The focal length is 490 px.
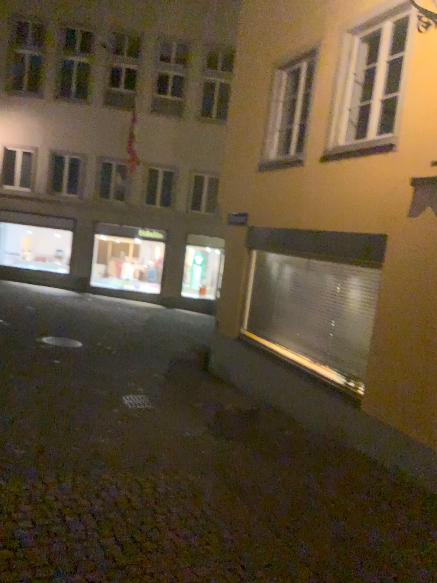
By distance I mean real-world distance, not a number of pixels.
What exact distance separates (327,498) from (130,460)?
1725 millimetres

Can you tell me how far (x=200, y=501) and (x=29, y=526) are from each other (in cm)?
125

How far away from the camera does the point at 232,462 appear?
4.56 m

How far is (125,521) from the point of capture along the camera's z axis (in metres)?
3.28

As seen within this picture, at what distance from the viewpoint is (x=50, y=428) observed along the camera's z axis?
482 cm

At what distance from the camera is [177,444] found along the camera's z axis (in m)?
4.85

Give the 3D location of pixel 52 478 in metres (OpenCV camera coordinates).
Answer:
(-1.29, 1.50, 3.81)

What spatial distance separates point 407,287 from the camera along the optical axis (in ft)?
15.1

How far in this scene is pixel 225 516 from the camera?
11.6ft

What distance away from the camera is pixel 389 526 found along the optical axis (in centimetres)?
362

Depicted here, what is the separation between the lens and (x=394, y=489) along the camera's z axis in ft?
13.9

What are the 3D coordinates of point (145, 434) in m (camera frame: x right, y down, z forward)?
(-0.73, 1.53, 4.98)

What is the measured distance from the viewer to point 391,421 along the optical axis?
4.82 metres

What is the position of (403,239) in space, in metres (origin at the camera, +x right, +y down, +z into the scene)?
(1.80, -0.45, 4.76)
